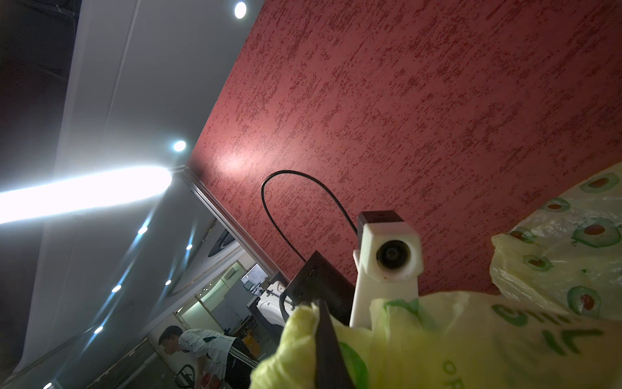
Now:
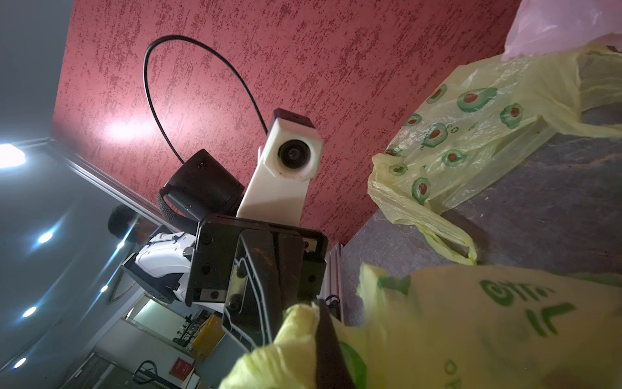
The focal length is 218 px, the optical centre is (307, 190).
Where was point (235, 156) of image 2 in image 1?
[333, 206]
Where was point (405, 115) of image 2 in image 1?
[542, 196]
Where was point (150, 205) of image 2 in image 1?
[246, 234]
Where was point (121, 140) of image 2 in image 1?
[237, 176]
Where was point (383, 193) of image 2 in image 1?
[519, 289]
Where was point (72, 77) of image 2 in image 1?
[215, 123]
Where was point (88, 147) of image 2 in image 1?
[211, 177]
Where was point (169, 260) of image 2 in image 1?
hidden
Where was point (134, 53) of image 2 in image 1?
[266, 109]
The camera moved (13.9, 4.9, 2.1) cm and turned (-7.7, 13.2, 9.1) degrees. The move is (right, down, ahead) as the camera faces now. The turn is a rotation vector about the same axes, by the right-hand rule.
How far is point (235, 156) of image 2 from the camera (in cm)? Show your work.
Match in image 1: (333, 206)
Lens distortion: small
Without the rotation = (333, 206) rotated by (7.7, -13.2, -9.1) degrees = (283, 176)
Parallax in x = 283 − 235 = 48 px
Pixels from centre = 283 − 307 = -24 px
Depth = (focal length × move right − pixels from centre × move ahead) ÷ parallax = (218 × 13.9 − (-24) × 2.1) ÷ 48 = (3030.2 − (-50.4)) ÷ 48 = 3080.6 ÷ 48 = 64.2 cm
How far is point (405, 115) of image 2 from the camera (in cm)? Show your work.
Match in image 1: (542, 196)
Lens distortion: small
Without the rotation = (542, 196) rotated by (7.7, -13.2, -9.1) degrees = (453, 141)
Parallax in x = 453 − 405 = 48 px
Pixels from centre = 453 − 307 = 146 px
Depth = (focal length × move right − pixels from centre × move ahead) ÷ parallax = (218 × 13.9 − 146 × 2.1) ÷ 48 = (3030.2 − 306.6) ÷ 48 = 2723.6 ÷ 48 = 56.7 cm
